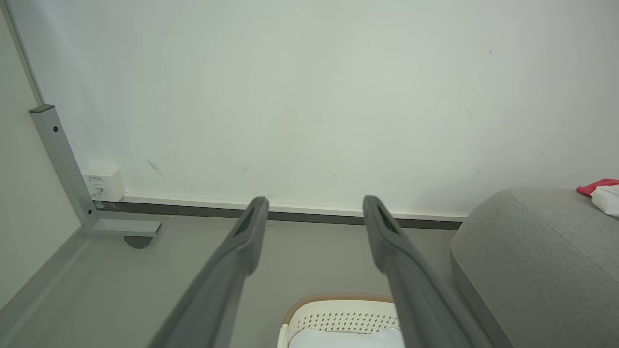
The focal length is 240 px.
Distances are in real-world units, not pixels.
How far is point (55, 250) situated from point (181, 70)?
50.5 cm

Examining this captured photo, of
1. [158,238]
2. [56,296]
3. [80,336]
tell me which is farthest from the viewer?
[158,238]

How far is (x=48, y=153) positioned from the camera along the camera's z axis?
46.7cm

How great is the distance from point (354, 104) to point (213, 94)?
367mm

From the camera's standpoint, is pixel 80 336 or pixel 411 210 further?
pixel 411 210

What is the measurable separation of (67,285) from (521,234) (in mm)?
1024

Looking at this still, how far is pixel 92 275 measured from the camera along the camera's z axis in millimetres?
560

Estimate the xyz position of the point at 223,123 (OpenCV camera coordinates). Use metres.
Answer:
(-0.231, -0.169, 0.630)

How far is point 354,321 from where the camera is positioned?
0.48 metres

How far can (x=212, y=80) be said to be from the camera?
1.876 ft

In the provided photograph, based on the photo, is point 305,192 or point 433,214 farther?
point 433,214

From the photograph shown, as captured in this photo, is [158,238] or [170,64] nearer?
[170,64]

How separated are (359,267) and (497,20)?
731 millimetres

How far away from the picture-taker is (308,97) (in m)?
0.61

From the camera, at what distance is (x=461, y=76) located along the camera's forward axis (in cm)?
60.4

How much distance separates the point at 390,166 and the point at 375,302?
1.381 feet

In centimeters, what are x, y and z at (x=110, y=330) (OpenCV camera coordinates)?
(-41.8, 30.5, 47.1)

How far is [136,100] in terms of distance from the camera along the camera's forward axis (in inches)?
22.91

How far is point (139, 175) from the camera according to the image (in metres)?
0.69

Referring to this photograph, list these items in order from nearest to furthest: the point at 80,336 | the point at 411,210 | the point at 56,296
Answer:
the point at 80,336, the point at 56,296, the point at 411,210

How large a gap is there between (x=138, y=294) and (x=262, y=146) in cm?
48.0

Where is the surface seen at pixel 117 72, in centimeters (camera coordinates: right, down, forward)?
(-46.3, -27.4, 54.3)

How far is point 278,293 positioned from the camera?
599mm
